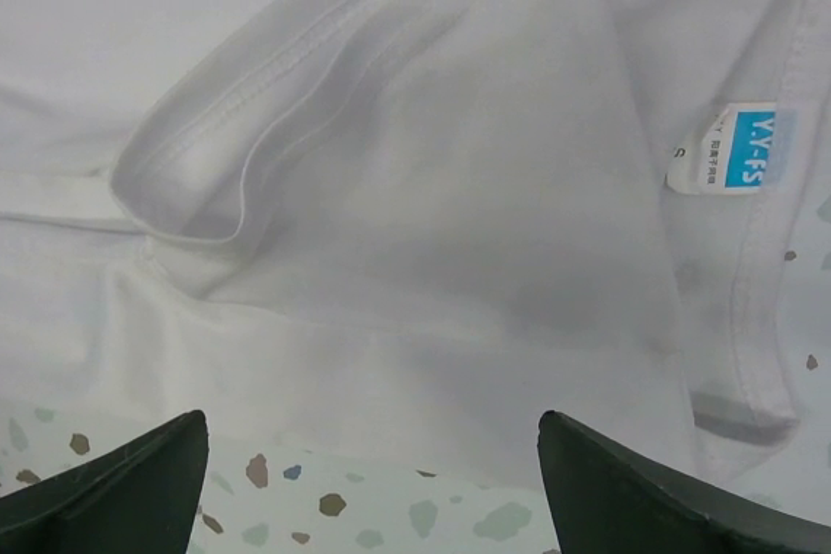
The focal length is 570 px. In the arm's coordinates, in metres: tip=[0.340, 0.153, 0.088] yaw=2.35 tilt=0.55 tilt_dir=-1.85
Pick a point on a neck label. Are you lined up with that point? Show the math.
Neck label: at (742, 151)
Going straight down, the gripper lands at: (433, 327)
Error right in the image ≈ 0.090 m
Error up in the image ≈ 0.066 m
Image right, in the arm's axes = (cos(yaw), sin(yaw)) = (cos(2.35), sin(2.35)) = (-0.703, 0.711)
Image up, in the arm's axes = (-sin(yaw), cos(yaw)) = (-0.711, -0.703)
Move = error right · image right + error up · image up = 0.090 · (-0.703, 0.711) + 0.066 · (-0.711, -0.703) = (-0.110, 0.018) m
New position = tip + move = (0.340, 0.153) + (-0.110, 0.018) = (0.230, 0.171) m
Distance to move = √((-0.110)² + 0.018²) = 0.111 m
Lined up (within 0.02 m)? 0.111 ≥ 0.02, so no
